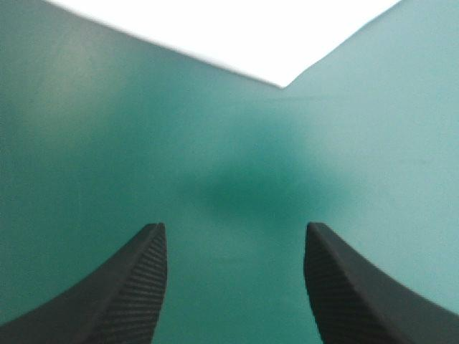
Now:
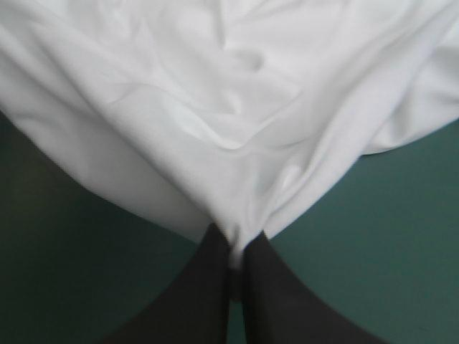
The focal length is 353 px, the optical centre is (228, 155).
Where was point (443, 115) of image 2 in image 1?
out of view
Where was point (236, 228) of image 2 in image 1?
moved
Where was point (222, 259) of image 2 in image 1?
on the gripper
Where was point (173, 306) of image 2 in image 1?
on the gripper
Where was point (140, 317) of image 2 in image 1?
on the gripper
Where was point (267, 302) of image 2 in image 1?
on the gripper
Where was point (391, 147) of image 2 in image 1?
out of view
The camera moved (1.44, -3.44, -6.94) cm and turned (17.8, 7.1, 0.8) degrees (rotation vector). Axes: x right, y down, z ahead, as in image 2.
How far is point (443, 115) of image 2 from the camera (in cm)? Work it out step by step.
Match in image 1: out of view, so can't triangulate
Estimated depth ~ 27.2 cm
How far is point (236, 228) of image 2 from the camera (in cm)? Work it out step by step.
Match in image 1: it moved, so can't triangulate
Estimated depth ~ 11.2 cm
